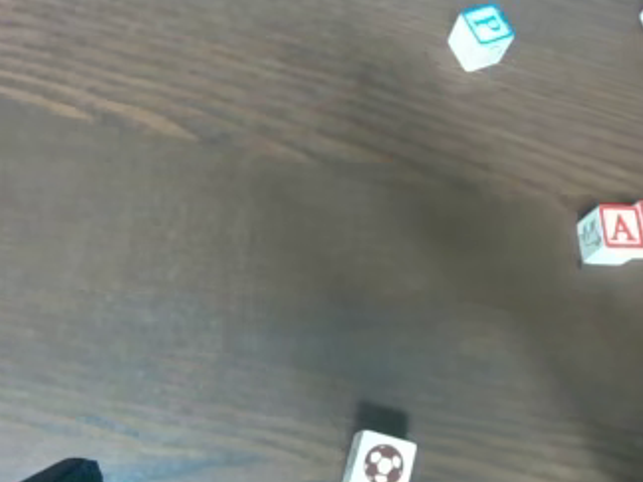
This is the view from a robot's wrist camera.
Is the cube at (x=483, y=34) less broad than 0.077 m?
1: No
2: Yes
2

For horizontal centring in the photo, must the cube at (x=483, y=34) travel left or right?
1: left
2: right
1

